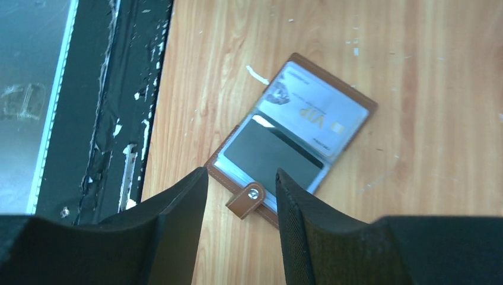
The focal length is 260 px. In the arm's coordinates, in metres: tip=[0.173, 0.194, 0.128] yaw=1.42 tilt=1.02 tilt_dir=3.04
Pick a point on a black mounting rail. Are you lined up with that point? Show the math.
Black mounting rail: at (118, 107)
Spot straight below the gripper: (250, 176)
Gap right in the picture ≈ -0.153 m
Gap up in the picture ≈ 0.078 m
Picture right, in the arm's axes = (cos(yaw), sin(yaw)) = (cos(1.42), sin(1.42)) = (0.150, 0.989)
Picture up, in the arm's axes = (-sin(yaw), cos(yaw)) = (-0.989, 0.150)
Move = gap right * picture right + gap up * picture up = -0.153 * (0.150, 0.989) + 0.078 * (-0.989, 0.150) = (-0.100, -0.140) m
Target = tip + move = (0.173, 0.194) + (-0.100, -0.140) = (0.073, 0.054) m
Distance to move = sqrt((-0.100)^2 + (-0.140)^2) = 0.172 m
Lined up (within 0.02 m)? 0.172 >= 0.02, so no
